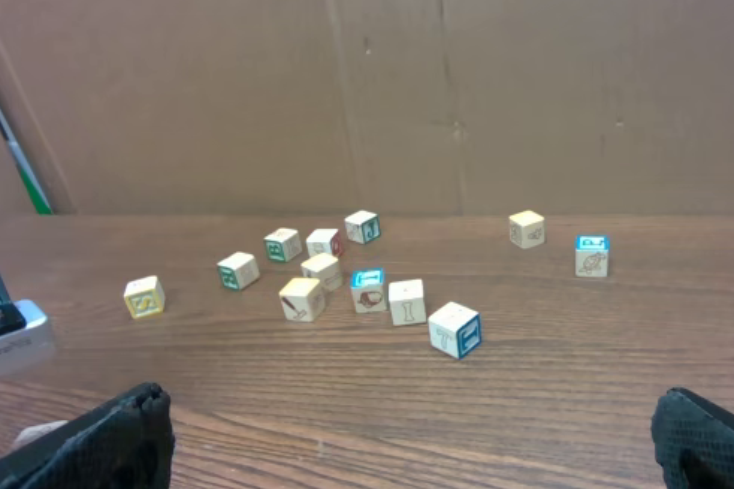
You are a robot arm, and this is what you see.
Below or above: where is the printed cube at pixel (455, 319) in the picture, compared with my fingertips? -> above
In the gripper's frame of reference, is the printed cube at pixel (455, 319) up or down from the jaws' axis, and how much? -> 15.4 centimeters down
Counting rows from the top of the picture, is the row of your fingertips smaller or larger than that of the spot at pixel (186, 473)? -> smaller
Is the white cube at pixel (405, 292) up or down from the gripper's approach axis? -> down
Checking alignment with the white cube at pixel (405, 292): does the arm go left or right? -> left
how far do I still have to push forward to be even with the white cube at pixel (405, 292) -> approximately 30.4 centimeters
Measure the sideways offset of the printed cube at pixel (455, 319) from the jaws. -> 2.4 centimeters right
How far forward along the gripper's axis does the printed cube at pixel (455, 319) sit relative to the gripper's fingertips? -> approximately 25.5 centimeters
